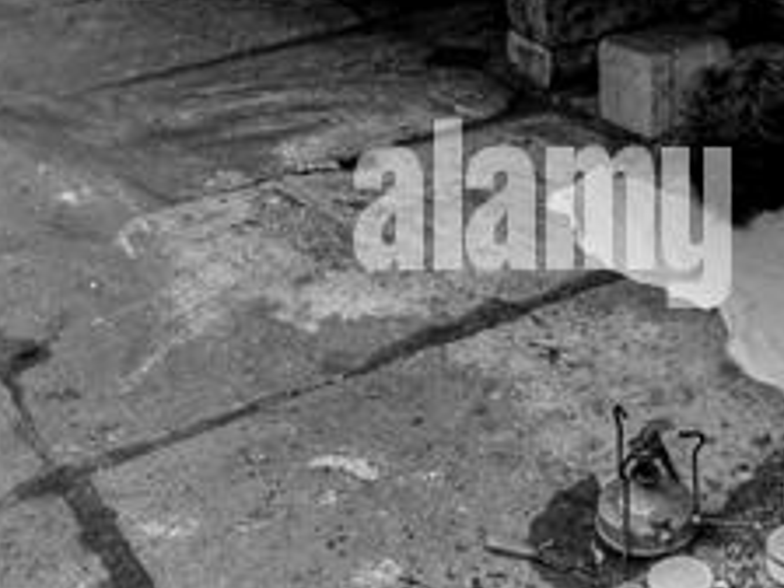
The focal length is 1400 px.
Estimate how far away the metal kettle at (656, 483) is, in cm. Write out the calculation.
Opposite edges: (622, 406), (622, 558)
Physical size ≈ 32.5 cm
Size in the image = 558 - 406 = 152 px
Distance from the camera = focal length * physical size / size in the image = 1400 * 32.5 / 152 = 299.3 cm
